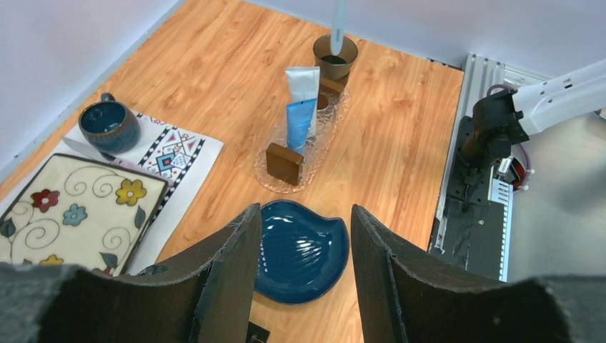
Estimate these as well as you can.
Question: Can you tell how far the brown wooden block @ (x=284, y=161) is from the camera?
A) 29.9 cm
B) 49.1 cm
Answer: B

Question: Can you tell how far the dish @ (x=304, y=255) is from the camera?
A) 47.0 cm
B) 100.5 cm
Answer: A

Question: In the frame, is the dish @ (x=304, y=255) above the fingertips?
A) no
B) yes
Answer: A

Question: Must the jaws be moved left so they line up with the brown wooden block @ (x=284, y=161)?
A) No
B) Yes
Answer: B

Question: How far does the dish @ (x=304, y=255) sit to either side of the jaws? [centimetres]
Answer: left: 0.6 cm

